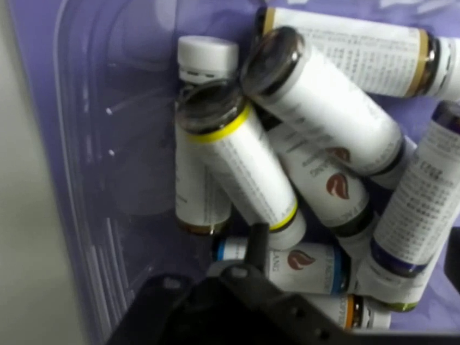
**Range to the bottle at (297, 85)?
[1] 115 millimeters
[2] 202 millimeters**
1

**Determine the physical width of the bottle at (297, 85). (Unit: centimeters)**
2.2 centimeters

